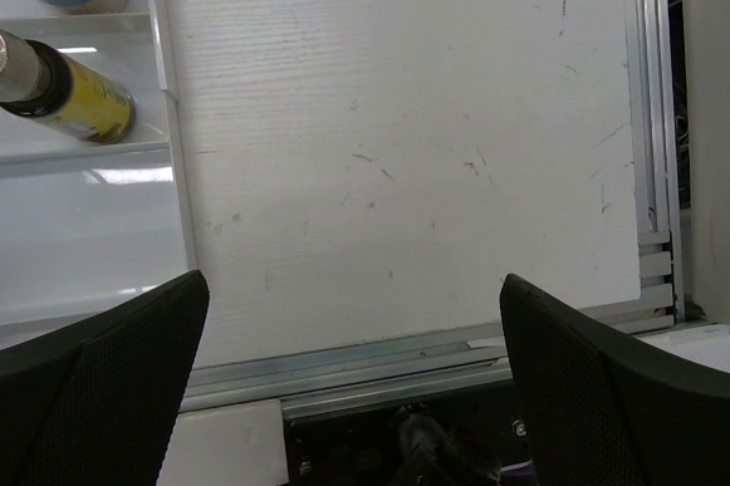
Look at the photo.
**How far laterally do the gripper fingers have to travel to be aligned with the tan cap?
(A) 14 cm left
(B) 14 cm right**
(A)

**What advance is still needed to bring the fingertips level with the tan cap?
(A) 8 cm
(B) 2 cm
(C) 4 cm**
(A)

